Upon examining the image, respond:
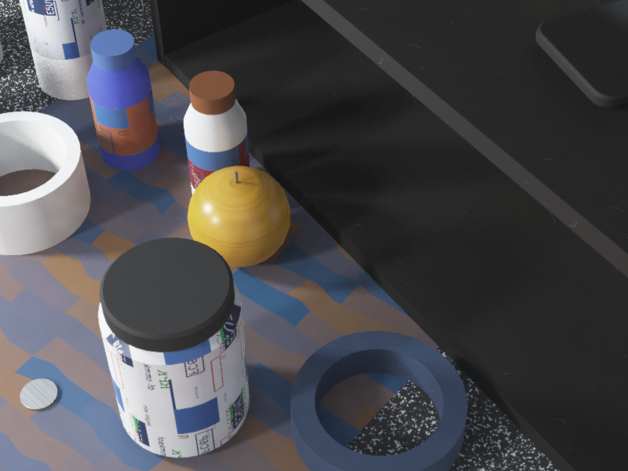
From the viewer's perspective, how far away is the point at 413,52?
63.9 cm

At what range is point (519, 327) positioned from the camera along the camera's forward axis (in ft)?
2.415

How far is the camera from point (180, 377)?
62.5cm

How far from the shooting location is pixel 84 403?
0.716 metres

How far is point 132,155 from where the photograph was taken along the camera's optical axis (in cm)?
84.6

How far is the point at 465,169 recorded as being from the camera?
2.737 feet

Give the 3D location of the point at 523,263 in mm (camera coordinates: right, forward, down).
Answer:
(139, 773, 19)

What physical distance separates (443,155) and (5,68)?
1.194ft

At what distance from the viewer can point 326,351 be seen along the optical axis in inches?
28.02

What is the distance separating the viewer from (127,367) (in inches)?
24.72

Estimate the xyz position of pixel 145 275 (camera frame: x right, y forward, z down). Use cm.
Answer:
(-9.2, 63.2, 2.2)

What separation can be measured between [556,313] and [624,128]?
18.2 cm

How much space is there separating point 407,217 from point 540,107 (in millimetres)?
211

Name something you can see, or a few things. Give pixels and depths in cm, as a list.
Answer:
- coin [38,394]: 71.8 cm

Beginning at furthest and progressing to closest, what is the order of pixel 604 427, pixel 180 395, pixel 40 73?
pixel 40 73
pixel 604 427
pixel 180 395

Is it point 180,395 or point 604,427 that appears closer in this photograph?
point 180,395

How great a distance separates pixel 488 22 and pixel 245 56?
1.017ft
